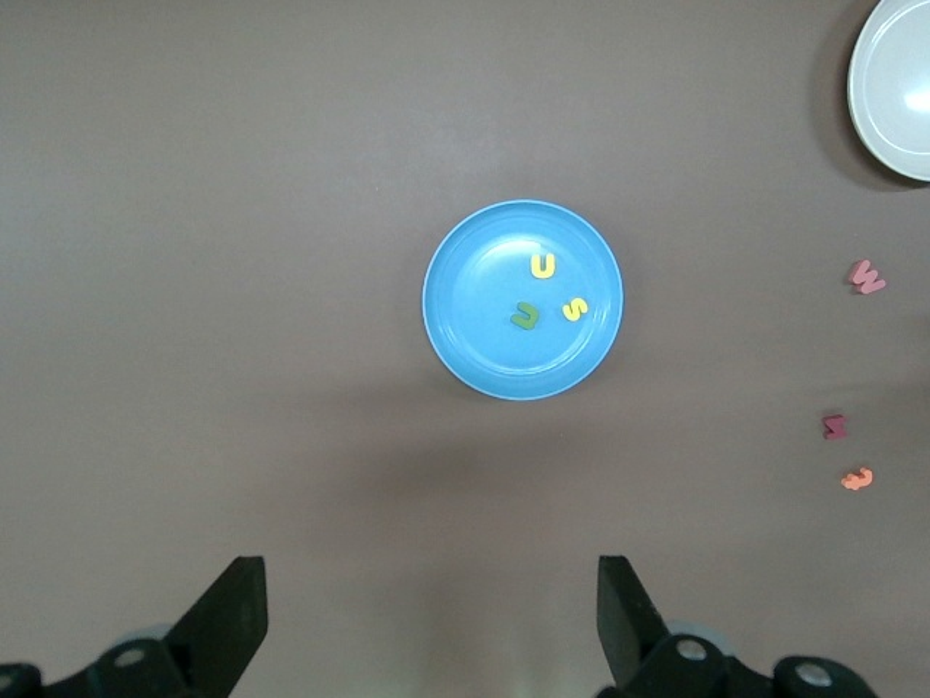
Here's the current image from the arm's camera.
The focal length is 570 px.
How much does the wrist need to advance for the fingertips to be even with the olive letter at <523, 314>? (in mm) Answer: around 417 millimetres
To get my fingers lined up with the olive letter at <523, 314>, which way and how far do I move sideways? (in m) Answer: 0.065 metres right
